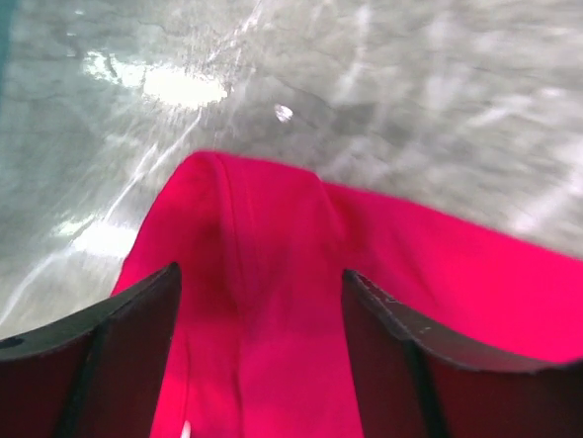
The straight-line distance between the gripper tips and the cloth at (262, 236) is 2.4 cm.
